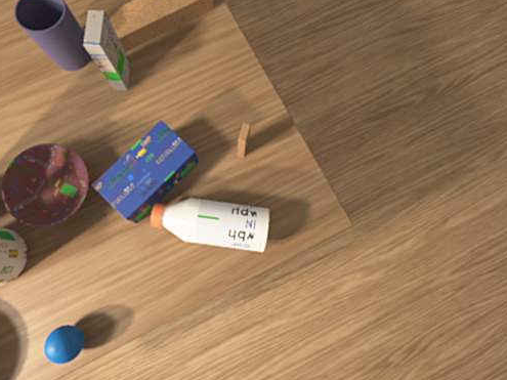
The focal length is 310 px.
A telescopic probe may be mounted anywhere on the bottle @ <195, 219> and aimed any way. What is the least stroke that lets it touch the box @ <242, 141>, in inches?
About 3 inches
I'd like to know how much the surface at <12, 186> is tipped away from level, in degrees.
About 55 degrees
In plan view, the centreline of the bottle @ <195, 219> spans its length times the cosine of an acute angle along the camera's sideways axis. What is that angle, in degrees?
About 7 degrees
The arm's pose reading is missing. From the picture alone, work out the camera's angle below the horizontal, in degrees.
About 77 degrees
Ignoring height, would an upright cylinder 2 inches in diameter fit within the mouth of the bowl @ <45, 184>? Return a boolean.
True
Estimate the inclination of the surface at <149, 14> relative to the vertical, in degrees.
About 90 degrees
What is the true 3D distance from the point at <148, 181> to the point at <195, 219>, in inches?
About 3 inches
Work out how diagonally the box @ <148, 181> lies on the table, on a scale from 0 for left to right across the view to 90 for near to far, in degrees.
About 47 degrees
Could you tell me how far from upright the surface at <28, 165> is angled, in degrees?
About 36 degrees
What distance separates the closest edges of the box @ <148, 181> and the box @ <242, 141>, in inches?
About 2 inches
